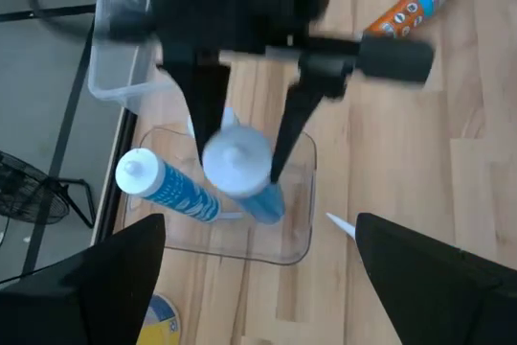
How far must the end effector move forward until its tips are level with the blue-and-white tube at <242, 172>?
Approx. 3.7 inches.
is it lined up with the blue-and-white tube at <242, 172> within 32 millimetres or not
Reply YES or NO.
YES.
